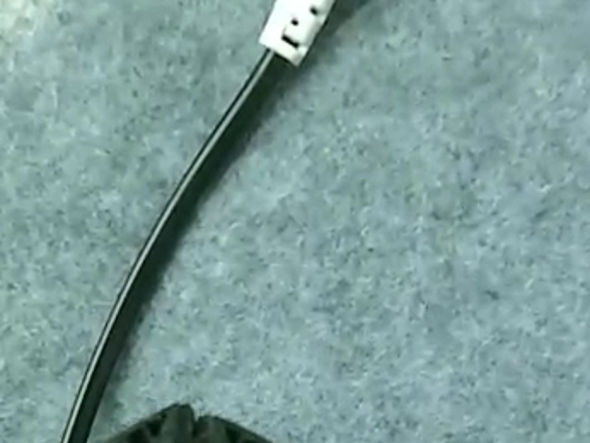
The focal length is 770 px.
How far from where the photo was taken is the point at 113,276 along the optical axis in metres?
0.17

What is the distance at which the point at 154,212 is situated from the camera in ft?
0.56

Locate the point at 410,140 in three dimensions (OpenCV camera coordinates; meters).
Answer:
(0.025, -0.018, 0.173)

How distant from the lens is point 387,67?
0.567 ft

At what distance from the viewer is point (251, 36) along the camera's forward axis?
0.558ft

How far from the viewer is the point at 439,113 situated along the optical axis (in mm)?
174

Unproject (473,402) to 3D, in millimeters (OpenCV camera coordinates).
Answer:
(41, 42, 176)

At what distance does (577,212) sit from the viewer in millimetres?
177

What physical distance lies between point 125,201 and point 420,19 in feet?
0.25

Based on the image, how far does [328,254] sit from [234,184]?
0.03 m

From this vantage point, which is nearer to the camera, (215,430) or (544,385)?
(215,430)

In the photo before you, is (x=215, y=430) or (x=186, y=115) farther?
(x=186, y=115)

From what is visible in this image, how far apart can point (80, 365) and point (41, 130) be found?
0.172ft

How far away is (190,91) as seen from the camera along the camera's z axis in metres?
0.17

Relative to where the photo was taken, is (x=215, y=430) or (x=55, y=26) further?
(x=55, y=26)

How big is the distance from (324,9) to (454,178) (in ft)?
0.15

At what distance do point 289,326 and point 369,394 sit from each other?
0.02 meters

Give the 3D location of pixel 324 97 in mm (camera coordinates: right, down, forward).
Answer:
(6, -27, 172)

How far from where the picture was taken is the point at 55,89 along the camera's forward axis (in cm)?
16.6

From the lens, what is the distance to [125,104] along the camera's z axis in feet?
0.55
